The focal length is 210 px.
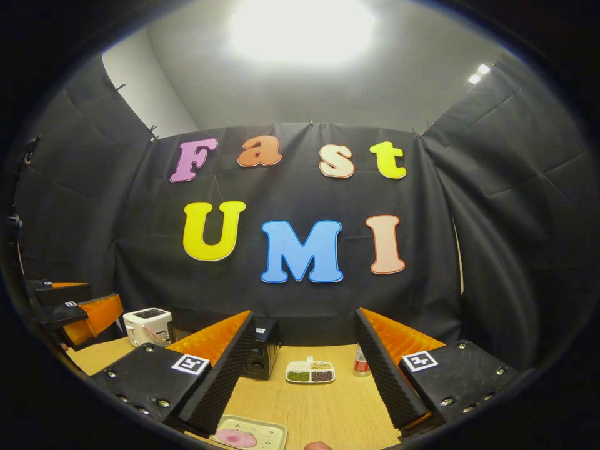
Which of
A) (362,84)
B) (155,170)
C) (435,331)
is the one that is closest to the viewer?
(435,331)

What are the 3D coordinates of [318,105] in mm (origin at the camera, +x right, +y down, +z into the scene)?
(228, -1727, 2120)

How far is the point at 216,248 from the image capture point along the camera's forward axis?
2.700 ft

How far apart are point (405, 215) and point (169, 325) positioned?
109.3 centimetres

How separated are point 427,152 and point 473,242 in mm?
676

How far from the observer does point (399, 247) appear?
82.7 cm

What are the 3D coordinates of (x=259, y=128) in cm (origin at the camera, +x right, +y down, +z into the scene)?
(-24.9, -66.7, 107.3)

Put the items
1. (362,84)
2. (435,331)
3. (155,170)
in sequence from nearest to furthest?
1. (435,331)
2. (155,170)
3. (362,84)

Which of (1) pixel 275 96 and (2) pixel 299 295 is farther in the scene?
(1) pixel 275 96

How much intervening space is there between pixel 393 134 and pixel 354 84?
4.621 ft

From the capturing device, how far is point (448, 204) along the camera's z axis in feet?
2.766

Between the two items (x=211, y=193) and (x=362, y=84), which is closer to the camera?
(x=211, y=193)

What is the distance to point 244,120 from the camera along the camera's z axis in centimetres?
238.5

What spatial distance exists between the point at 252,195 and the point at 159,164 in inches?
27.27

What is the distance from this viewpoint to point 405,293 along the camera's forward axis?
2.503 ft

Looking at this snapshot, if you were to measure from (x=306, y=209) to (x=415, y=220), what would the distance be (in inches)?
21.36

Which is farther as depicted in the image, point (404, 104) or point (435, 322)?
point (404, 104)

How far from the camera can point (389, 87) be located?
1.703m

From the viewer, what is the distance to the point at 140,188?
0.889 m

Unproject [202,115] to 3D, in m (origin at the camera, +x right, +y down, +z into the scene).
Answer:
(-1.375, -1.759, 2.178)

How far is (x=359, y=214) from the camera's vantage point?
0.877 meters

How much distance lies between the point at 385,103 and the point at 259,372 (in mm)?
2990

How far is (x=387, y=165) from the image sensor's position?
97.2cm
